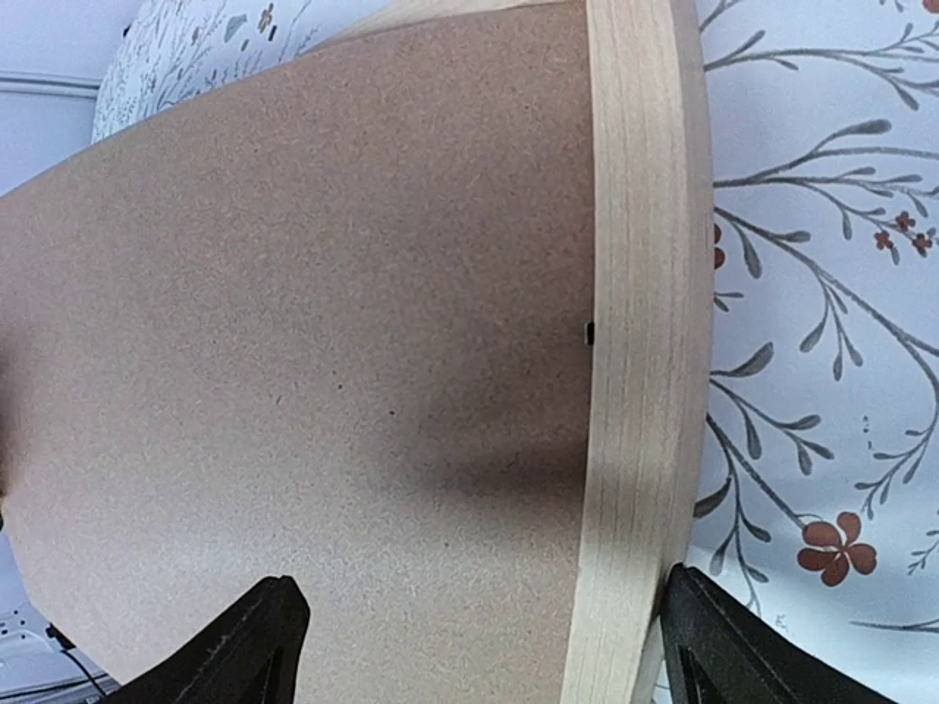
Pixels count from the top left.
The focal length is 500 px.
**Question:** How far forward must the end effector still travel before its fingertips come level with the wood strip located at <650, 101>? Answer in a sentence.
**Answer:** Moving straight along its axis, the tool tip reaches the level of the wood strip located at <650, 101> after 0.036 m.

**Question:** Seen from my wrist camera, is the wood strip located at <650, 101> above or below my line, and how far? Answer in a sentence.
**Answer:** In the gripper's frame, the wood strip located at <650, 101> sits relative to its pointing line, up or down, at 0.095 m up.

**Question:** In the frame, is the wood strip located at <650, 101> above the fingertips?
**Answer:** Yes.

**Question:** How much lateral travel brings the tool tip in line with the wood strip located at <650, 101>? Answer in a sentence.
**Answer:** Relative to the jaws, the side-to-side position of the wood strip located at <650, 101> is 0.034 m right.

